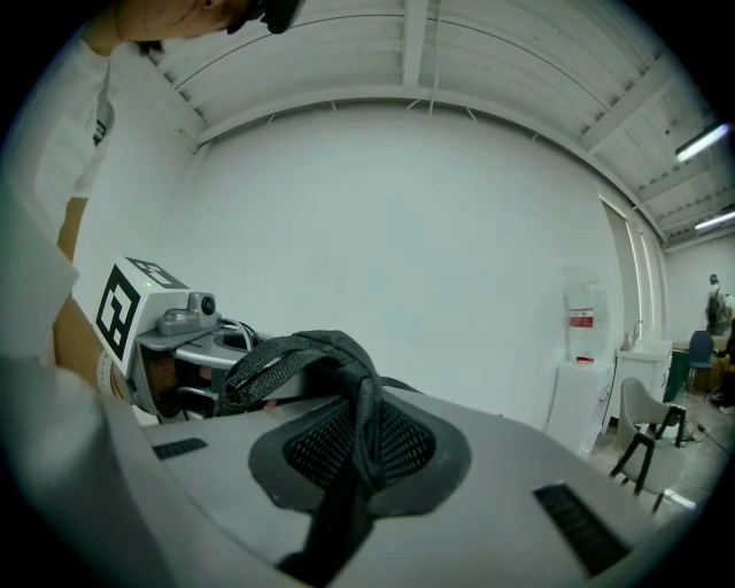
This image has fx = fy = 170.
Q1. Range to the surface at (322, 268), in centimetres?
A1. Somewhere near 77 cm.

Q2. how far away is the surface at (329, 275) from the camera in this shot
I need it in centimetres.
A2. The depth is 77 cm.

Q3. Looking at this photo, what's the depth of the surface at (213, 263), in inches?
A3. Maybe 30 in.

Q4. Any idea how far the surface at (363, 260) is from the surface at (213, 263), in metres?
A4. The distance is about 0.83 m.

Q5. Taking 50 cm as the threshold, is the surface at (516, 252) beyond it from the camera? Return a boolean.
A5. True

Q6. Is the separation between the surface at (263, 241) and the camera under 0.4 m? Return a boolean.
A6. False

